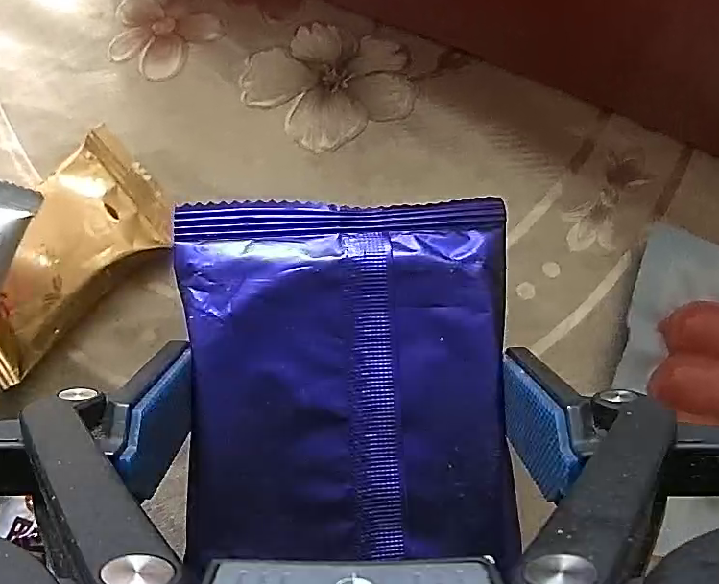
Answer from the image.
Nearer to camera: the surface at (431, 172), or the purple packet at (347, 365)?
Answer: the purple packet at (347, 365)
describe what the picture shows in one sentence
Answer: A gripper with blue-padded jaws is around a shiny purple-blue sealed packet on a beige floral surface, with a gold wrapper to the left and a pale packet with red shapes to the right.
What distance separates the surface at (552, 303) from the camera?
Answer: 198 mm
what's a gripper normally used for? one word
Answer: grasping
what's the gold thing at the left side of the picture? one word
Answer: wrapper
